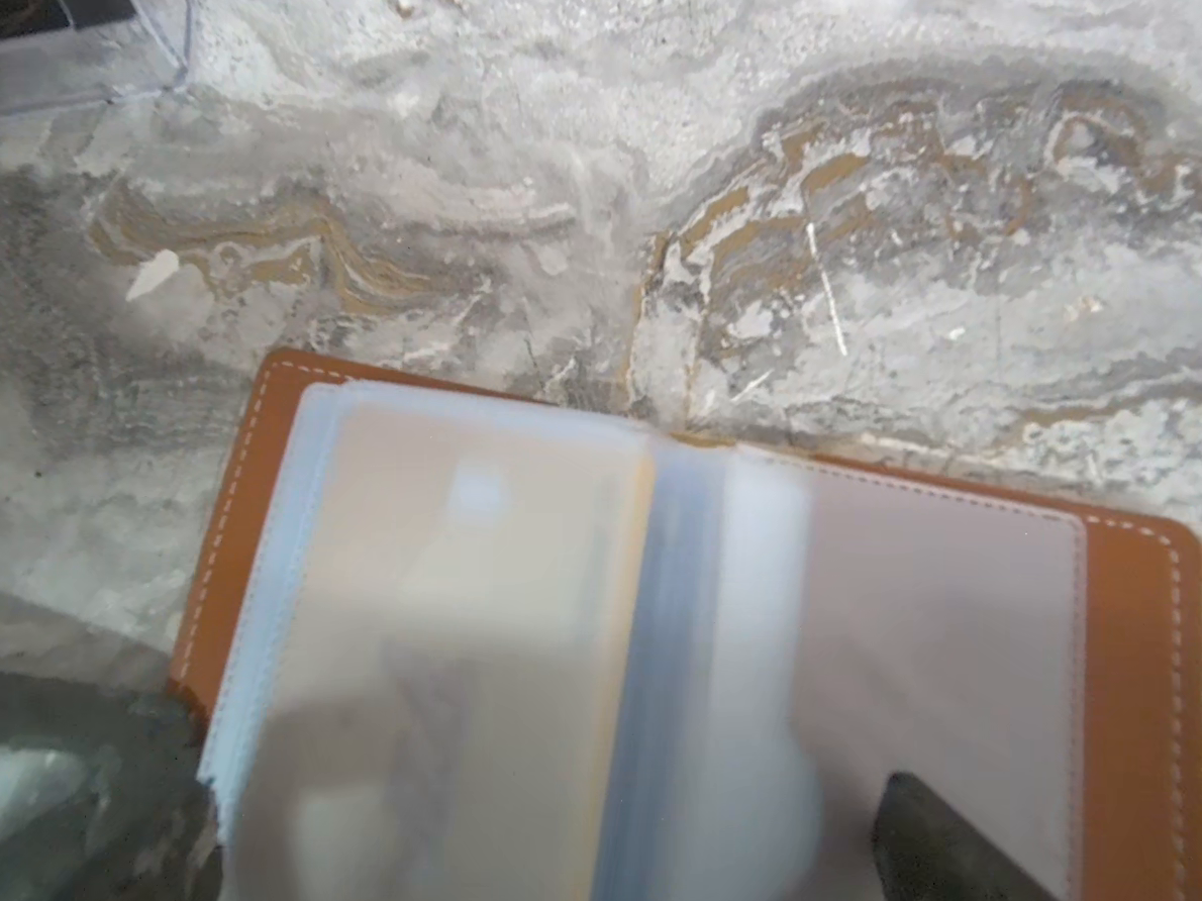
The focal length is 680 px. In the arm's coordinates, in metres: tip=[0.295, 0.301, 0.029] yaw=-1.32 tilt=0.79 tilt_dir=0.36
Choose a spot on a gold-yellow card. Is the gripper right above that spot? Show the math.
Gold-yellow card: pixel (461, 612)
Where the gripper would land: (538, 810)
Gap right in the picture ≈ -0.012 m
Gap up in the picture ≈ 0.026 m
Picture right, in the arm's axes = (cos(yaw), sin(yaw)) = (cos(-1.32), sin(-1.32)) = (0.248, -0.969)
Picture up, in the arm's axes = (-sin(yaw), cos(yaw)) = (0.969, 0.248)
Move = gap right × picture right + gap up × picture up = -0.012 × (0.248, -0.969) + 0.026 × (0.969, 0.248) = (0.022, 0.018) m
New position = tip + move = (0.295, 0.301) + (0.022, 0.018) = (0.317, 0.319) m
Length of the move = √(0.022² + 0.018²) = 0.028 m
Lined up (within 0.02 m)? 0.028 ≥ 0.02, so no
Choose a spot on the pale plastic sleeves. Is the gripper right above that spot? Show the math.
Pale plastic sleeves: pixel (680, 654)
Where the gripper would land: (538, 810)
Gap right in the picture ≈ 0.021 m
Gap up in the picture ≈ 0.019 m
Picture right, in the arm's axes = (cos(yaw), sin(yaw)) = (cos(-1.32), sin(-1.32)) = (0.248, -0.969)
Picture up, in the arm's axes = (-sin(yaw), cos(yaw)) = (0.969, 0.248)
Move = gap right × picture right + gap up × picture up = 0.021 × (0.248, -0.969) + 0.019 × (0.969, 0.248) = (0.024, -0.016) m
New position = tip + move = (0.295, 0.301) + (0.024, -0.016) = (0.319, 0.285) m
Length of the move = √(0.024² + (-0.016)²) = 0.029 m
Lined up (within 0.02 m)? 0.029 ≥ 0.02, so no
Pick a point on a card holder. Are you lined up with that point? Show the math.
Card holder: pixel (1142, 675)
Where the gripper would land: (538, 810)
Gap right in the picture ≈ 0.088 m
Gap up in the picture ≈ 0.017 m
Picture right, in the arm's axes = (cos(yaw), sin(yaw)) = (cos(-1.32), sin(-1.32)) = (0.248, -0.969)
Picture up, in the arm's axes = (-sin(yaw), cos(yaw)) = (0.969, 0.248)
Move = gap right × picture right + gap up × picture up = 0.088 × (0.248, -0.969) + 0.017 × (0.969, 0.248) = (0.038, -0.081) m
New position = tip + move = (0.295, 0.301) + (0.038, -0.081) = (0.333, 0.220) m
Length of the move = √(0.038² + (-0.081)²) = 0.089 m
Lined up (within 0.02 m)? 0.089 ≥ 0.02, so no
